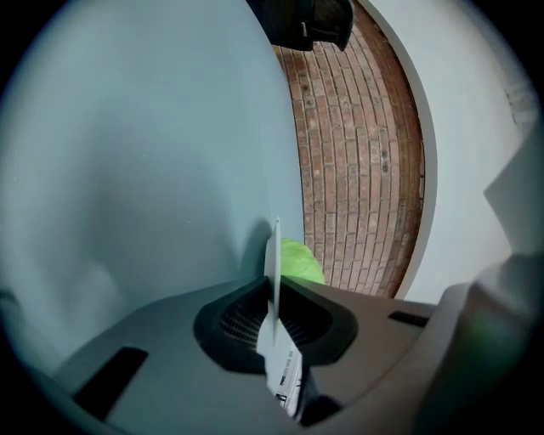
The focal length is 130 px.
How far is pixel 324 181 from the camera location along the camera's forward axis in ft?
1.91

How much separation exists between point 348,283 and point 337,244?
0.31m

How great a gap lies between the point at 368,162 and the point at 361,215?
259 mm

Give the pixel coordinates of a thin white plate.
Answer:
(273,255)

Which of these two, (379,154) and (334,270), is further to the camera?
(334,270)

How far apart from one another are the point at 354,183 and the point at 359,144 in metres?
0.19

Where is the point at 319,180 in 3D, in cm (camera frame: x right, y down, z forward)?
(23.0, -16.8, 58.9)

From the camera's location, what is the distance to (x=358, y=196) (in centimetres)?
55.1

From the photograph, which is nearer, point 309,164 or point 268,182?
point 268,182

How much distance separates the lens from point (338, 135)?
501 mm

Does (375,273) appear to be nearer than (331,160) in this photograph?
No

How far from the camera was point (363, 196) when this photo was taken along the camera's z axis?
543mm

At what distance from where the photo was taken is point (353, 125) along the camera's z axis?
1.527ft

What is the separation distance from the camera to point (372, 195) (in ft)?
1.73

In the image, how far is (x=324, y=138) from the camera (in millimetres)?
526

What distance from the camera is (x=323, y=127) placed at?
512mm

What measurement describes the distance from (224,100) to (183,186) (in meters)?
0.10

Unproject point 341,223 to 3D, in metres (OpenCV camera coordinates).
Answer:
(0.358, 0.042, 0.610)
